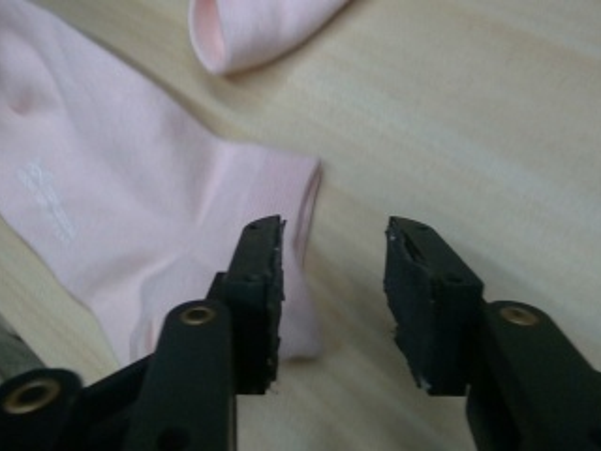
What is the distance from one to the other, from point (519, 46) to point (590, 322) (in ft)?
0.299

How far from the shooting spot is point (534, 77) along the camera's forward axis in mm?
133

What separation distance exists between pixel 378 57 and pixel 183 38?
0.082 metres

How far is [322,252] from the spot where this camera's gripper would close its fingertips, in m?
0.019

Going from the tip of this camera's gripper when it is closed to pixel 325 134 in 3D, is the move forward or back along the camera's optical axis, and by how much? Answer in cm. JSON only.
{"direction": "forward", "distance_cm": 3.0}

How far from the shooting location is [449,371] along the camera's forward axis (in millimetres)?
75

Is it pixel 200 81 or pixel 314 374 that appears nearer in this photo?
pixel 314 374

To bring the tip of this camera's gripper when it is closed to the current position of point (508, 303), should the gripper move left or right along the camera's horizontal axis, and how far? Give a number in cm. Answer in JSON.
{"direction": "right", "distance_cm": 2.9}

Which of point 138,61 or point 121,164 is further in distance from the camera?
point 138,61

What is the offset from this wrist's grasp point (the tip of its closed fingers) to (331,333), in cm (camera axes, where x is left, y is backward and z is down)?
(-0.1, -1.2, 2.6)

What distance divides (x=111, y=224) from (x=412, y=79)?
120 mm

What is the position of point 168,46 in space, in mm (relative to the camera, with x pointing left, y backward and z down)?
(55, -169, -75)

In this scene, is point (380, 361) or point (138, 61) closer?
point (380, 361)

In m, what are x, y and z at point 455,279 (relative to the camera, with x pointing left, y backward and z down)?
(-0.028, -0.073, 0.010)

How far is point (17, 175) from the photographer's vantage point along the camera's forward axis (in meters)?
0.162

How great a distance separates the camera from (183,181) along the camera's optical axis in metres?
0.141

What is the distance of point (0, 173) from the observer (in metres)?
0.163

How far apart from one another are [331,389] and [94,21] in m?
0.185

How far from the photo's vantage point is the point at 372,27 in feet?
0.495

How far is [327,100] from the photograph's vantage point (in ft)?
0.481

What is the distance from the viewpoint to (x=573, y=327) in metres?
0.111

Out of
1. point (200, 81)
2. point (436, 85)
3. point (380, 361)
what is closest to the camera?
point (380, 361)

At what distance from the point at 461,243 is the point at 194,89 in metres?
0.114

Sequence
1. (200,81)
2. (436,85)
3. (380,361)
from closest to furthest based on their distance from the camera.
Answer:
(380,361), (436,85), (200,81)

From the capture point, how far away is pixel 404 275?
8.6 centimetres

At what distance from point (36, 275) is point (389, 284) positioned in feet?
0.430

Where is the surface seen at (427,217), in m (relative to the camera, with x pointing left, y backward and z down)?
(-0.040, -0.128, -0.003)
